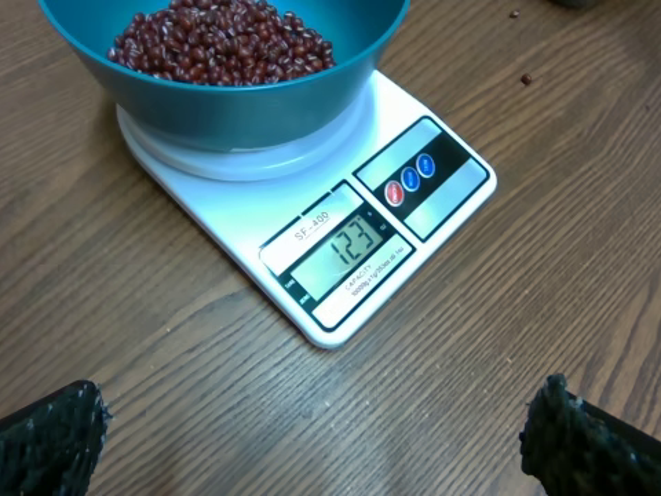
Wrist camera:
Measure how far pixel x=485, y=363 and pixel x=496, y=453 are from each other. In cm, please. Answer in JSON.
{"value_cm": 4.3}
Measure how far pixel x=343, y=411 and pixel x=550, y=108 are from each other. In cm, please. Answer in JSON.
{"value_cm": 25.7}
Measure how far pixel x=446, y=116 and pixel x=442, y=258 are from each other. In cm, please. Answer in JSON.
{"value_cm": 10.9}
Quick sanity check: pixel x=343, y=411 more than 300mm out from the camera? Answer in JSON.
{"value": false}
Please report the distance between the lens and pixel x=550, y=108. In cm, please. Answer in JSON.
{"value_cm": 32.1}
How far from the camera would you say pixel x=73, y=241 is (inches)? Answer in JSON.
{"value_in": 9.5}
